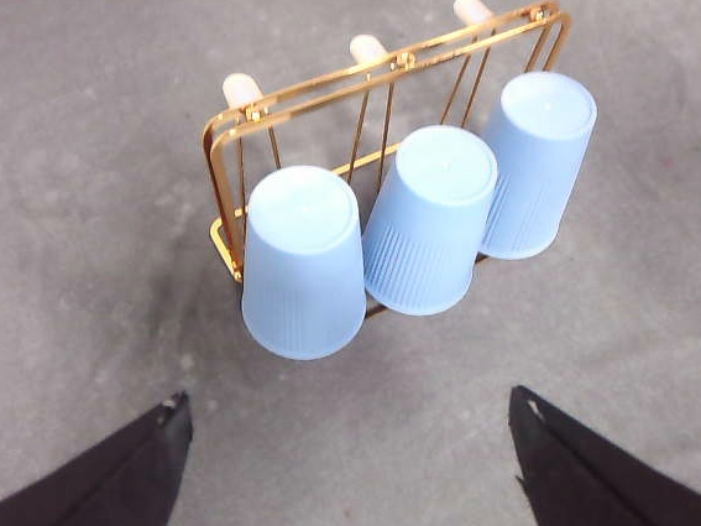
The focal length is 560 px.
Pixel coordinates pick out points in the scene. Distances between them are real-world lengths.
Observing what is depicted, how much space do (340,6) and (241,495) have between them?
46.5 cm

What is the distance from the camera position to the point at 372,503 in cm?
36.4

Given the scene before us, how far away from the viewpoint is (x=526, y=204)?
1.189 feet

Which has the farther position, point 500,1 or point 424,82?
point 500,1

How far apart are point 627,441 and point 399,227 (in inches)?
9.54

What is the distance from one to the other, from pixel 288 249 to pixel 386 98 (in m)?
0.301

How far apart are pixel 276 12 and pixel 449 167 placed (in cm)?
36.1

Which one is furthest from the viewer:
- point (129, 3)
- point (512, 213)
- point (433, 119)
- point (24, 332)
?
point (129, 3)

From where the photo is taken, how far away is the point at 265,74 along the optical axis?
0.524 m

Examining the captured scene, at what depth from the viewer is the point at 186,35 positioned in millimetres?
539

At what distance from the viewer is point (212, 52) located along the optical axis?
531 mm

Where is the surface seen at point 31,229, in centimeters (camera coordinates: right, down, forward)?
(-24.4, -2.6, 43.4)

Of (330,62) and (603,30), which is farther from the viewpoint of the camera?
(603,30)

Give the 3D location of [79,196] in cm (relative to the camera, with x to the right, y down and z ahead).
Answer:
(-21.5, -5.3, 45.0)

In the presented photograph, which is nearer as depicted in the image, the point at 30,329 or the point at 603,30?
the point at 30,329

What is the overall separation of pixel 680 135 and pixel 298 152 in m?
0.357

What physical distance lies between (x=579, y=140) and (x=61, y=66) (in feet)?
1.459

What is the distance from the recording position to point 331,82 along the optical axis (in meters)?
0.299

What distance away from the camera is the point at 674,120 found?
1.760 ft

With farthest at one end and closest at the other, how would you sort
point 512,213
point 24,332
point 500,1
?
point 500,1, point 24,332, point 512,213

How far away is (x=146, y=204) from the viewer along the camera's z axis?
1.481 ft

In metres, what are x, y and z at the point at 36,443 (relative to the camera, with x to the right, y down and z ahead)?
(-0.204, 0.118, 0.365)

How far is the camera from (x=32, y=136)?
0.473 m
